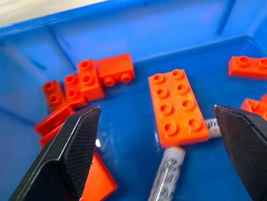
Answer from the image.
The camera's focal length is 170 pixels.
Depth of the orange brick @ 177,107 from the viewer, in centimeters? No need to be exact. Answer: 13 centimeters
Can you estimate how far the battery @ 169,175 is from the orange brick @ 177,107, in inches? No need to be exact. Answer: 2 inches
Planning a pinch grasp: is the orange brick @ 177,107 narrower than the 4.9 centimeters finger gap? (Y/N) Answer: Y
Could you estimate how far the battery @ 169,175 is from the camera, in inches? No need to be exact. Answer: 4 inches
